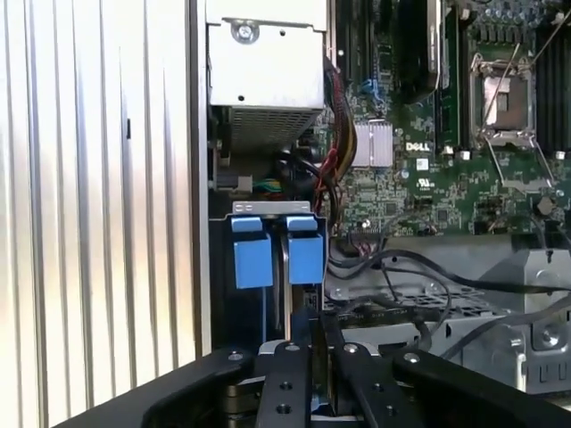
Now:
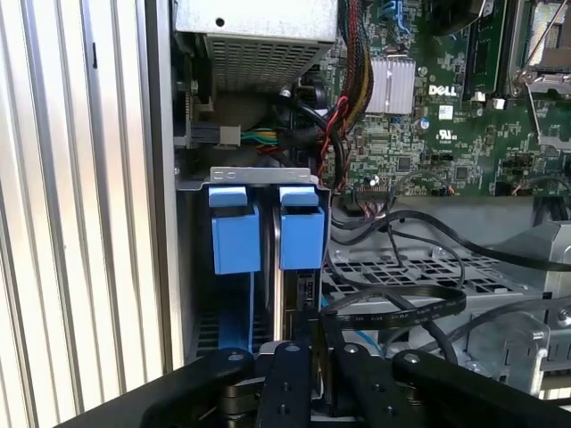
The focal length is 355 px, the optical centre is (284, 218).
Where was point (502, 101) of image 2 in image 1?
[468, 153]
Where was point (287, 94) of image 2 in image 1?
[288, 152]
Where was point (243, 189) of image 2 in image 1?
[258, 218]
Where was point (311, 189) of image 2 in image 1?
[311, 218]
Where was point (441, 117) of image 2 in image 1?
[418, 168]
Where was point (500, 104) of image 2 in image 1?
[466, 156]
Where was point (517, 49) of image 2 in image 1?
[474, 112]
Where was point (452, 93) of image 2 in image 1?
[426, 148]
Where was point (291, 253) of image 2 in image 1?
[297, 270]
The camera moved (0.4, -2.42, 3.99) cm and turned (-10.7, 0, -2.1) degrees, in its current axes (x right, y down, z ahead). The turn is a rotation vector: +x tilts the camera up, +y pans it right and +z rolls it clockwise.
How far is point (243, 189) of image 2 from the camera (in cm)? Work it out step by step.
Match in image 1: (258, 218)
Lens distortion: small
Corrected for the turn = (258, 218) rotated by (10.7, 0, 2.1) degrees = (259, 150)
Shift in y = 150 - 189 = -39 px
Pixels from centre = 150 - 218 = -68 px
Depth = (focal length * move down - pixels from centre * move ahead) / shift = (355 * (-2.42) - (-68) * 3.99) / (-39) = (-859.1 - (-271.32)) / (-39) = -587.78 / (-39) = 15.1 cm
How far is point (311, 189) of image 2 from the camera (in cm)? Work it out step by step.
Match in image 1: (311, 218)
Lens distortion: small
Corrected for the turn = (311, 218) rotated by (10.7, 0, 2.1) degrees = (313, 152)
Shift in y = 152 - 189 = -37 px
Pixels from centre = 152 - 218 = -66 px
Depth = (focal length * move down - pixels from centre * move ahead) / shift = (355 * (-2.42) - (-66) * 3.99) / (-37) = (-859.1 - (-263.34)) / (-37) = -595.76 / (-37) = 16.1 cm
